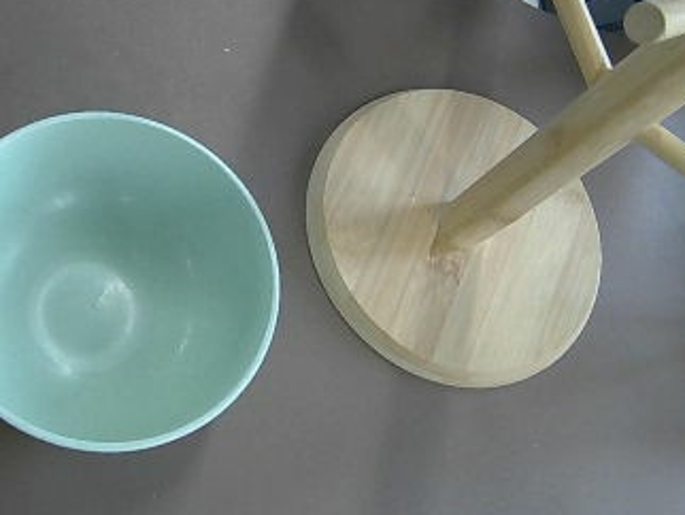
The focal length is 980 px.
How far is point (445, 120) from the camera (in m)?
0.489
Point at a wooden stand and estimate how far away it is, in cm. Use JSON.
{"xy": [452, 224], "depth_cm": 45.2}
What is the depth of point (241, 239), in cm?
39.8
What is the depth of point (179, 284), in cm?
41.4
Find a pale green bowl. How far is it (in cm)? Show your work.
Pixel: (103, 273)
Endpoints: (102, 113), (102, 450)
Apparent size = 450 - 113 = 337 px
Actual size ≈ 13.2 cm
Distance = focal length × actual size / apparent size = 980 × 13.2 / 337 = 38.4 cm
